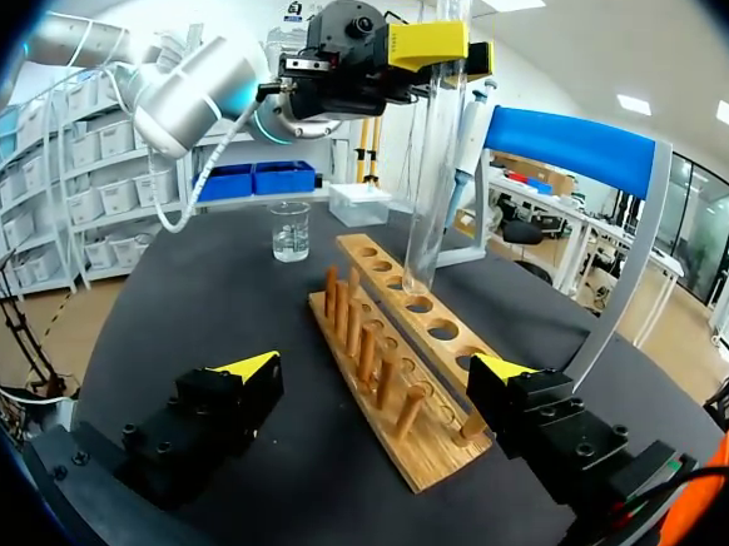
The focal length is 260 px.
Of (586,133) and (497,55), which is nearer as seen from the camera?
(586,133)

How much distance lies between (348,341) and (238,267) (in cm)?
25.2

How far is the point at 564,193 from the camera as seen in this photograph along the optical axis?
2.609 meters

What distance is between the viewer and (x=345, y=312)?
0.788 feet

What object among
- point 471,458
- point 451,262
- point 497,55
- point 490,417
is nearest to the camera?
point 490,417

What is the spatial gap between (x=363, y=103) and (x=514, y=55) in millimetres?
4084

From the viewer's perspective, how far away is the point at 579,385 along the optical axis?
7.99 inches

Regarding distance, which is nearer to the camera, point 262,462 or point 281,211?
point 262,462

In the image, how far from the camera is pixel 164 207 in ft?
4.525

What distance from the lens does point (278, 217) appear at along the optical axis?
37.2cm

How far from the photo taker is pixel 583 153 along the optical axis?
0.182 metres

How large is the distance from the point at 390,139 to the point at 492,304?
7.900 ft

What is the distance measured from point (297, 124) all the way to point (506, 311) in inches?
13.78

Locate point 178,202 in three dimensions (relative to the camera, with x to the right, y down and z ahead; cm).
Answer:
(-127.4, -46.4, 142.7)

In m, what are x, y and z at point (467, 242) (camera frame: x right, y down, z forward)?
(0.220, -0.065, 0.530)

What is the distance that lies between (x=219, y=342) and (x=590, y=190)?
6.290 m

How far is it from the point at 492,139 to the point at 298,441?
15.44 inches

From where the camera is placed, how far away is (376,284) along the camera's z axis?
8.26 inches

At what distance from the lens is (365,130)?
62.56 inches

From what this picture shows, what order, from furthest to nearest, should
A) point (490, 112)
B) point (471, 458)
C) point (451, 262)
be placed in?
1. point (451, 262)
2. point (490, 112)
3. point (471, 458)

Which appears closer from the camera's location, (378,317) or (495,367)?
(495,367)

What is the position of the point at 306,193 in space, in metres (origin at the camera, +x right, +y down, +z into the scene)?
(-0.398, -0.536, 1.707)

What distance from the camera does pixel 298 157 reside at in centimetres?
210.1
